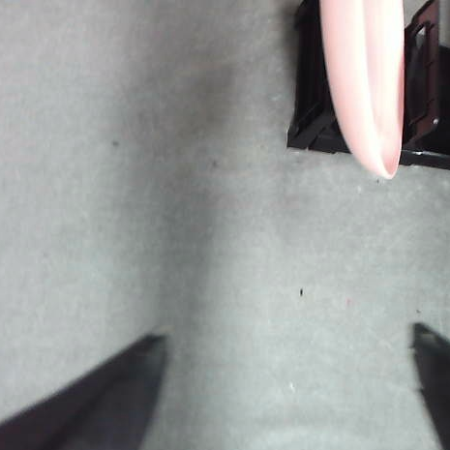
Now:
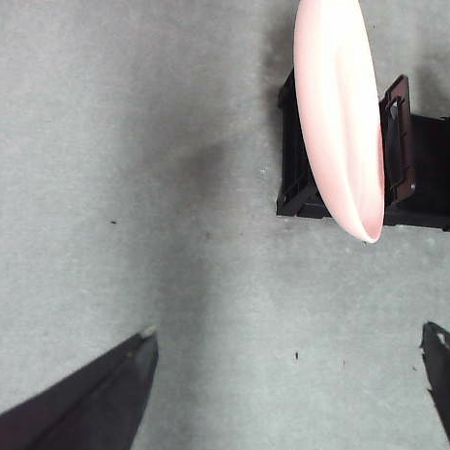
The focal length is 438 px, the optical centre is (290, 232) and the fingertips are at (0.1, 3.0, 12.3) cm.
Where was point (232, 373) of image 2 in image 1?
[236, 305]
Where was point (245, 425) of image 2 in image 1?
[247, 356]
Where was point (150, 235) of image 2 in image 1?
[154, 160]
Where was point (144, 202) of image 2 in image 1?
[148, 124]
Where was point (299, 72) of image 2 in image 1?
out of view
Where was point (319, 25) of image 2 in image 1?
out of view
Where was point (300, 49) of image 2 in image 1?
out of view
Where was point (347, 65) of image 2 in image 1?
out of view
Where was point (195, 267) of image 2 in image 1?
[200, 196]
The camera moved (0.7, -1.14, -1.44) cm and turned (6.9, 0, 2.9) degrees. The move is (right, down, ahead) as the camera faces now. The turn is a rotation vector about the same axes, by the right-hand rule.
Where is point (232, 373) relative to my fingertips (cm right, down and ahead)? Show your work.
Same point in image 1: (236, 305)
Lens distortion: small, but the point shifts too little to triangulate reliably
Estimated depth ≈ 34.4 cm
Right of the camera = (x - centre x) × depth / focal length = (232 - 290) × 34.4 / 438 = -4.6 cm
Down from the camera = (y - centre y) × depth / focal length = (373 - 232) × 34.4 / 438 = 11.1 cm
From the fingertips = (right, down, depth) - fingertips = (-4.6, 11.1, 34.4) - (0.1, 3.0, 12.3) = (-4.7, 8.1, 22.1) cm
Would closing now pinch that exact spot? no
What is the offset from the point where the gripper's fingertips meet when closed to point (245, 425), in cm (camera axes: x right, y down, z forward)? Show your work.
Same point in image 1: (247, 356)
Lens distortion: small
Without the rotation = (247, 356) rotated by (-6.9, 0, -2.9) degrees = (253, 417)
Disparity in x = 253 - 245 = 8 px, too small to triangulate
Estimated depth ≈ 33.8 cm
Right of the camera = (x - centre x) × depth / focal length = (245 - 290) × 33.8 / 438 = -3.5 cm
Down from the camera = (y - centre y) × depth / focal length = (425 - 232) × 33.8 / 438 = 14.9 cm
From the fingertips = (right, down, depth) - fingertips = (-3.5, 14.9, 33.8) - (0.1, 3.0, 12.3) = (-3.6, 11.9, 21.5) cm
Would closing now pinch that exact spot? no
